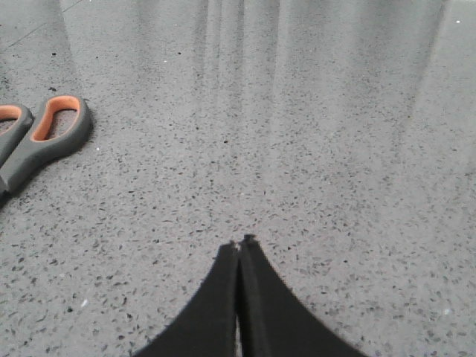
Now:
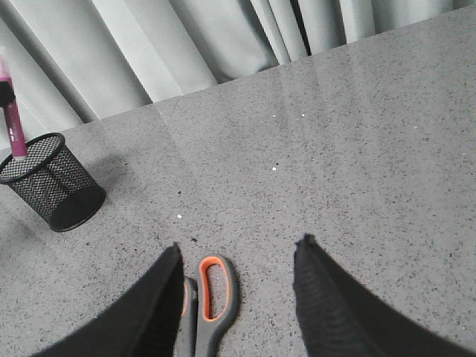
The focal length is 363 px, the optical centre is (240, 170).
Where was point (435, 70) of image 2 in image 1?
[353, 26]
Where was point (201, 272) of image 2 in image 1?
[47, 106]
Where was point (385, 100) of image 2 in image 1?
[303, 34]
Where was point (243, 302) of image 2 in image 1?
[91, 141]
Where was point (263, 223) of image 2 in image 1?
[144, 89]
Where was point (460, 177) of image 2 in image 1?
[355, 88]
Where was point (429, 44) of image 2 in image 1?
[352, 12]
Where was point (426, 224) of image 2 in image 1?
[314, 112]
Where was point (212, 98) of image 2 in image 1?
[128, 2]
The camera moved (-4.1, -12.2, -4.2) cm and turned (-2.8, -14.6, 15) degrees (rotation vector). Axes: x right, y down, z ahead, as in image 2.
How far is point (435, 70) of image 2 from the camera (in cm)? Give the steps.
Match in image 1: (353, 26)
Lens distortion: small
Without the rotation = (353, 26) rotated by (2.8, 14.6, -15) degrees = (417, -53)
Parallax in y = -53 - 70 = -123 px
Pixels from centre = -53 - 170 = -223 px
Depth = (focal length * move down - pixels from centre * move ahead) / parallax = (363 * (-12.2) - (-223) * (-4.2)) / (-123) = (-4428.6 - 936.6) / (-123) = -5365.2 / (-123) = 43.6 cm
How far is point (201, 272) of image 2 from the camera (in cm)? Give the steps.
Match in image 1: (47, 106)
Lens distortion: small
Without the rotation = (47, 106) rotated by (2.8, 14.6, -15) degrees = (141, 131)
Parallax in y = 131 - 272 = -141 px
Pixels from centre = 131 - 170 = -39 px
Depth = (focal length * move down - pixels from centre * move ahead) / parallax = (363 * (-12.2) - (-39) * (-4.2)) / (-141) = (-4428.6 - 163.8) / (-141) = -4592.4 / (-141) = 32.6 cm
